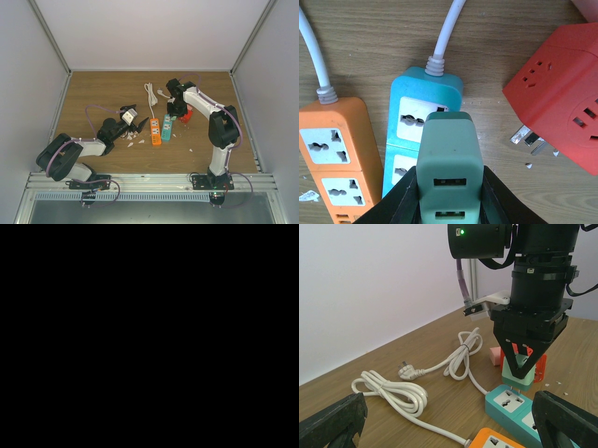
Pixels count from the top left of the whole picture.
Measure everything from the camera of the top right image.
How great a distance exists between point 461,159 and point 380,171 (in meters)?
0.144

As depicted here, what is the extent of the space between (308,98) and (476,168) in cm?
17.2

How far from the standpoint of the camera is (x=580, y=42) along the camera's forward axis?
0.291 ft

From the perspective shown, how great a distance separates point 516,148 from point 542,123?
0.270ft

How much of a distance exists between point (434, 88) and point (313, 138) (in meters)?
0.108

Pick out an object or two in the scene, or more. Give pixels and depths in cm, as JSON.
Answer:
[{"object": "orange power strip", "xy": [337, 154], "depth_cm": 14.8}, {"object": "teal power strip", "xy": [407, 122], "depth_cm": 13.3}]

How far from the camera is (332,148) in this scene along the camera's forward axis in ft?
0.479

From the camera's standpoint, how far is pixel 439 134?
0.267 ft

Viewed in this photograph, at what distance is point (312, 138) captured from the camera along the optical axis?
0.469 ft

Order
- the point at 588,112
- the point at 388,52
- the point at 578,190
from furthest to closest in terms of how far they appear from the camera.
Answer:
the point at 578,190 > the point at 388,52 > the point at 588,112

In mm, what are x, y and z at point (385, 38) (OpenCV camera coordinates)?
(-48, -56, 138)

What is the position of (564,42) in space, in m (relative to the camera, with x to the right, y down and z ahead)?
(0.065, -0.040, 0.103)

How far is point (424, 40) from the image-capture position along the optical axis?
0.136 meters

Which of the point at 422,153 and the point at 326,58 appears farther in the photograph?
the point at 326,58

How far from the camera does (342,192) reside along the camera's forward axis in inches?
6.61

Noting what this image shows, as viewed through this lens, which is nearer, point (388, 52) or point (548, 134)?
point (548, 134)

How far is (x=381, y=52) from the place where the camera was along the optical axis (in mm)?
142

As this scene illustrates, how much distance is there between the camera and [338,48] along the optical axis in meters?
0.144
